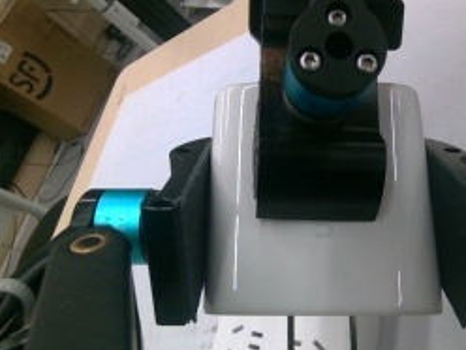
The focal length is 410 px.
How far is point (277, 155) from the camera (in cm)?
8.5
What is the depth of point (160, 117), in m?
0.48
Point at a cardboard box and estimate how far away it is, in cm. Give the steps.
Pixel: (55, 76)
Edge pixels: (15, 112), (75, 37)
Size in the image = √((75 − 15)² + (112 − 37)²) = 96 px
Actual size ≈ 56.0 cm
Distance from the camera = focal length × actual size / size in the image = 410 × 56.0 / 96 = 239.2 cm
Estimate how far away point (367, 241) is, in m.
0.09
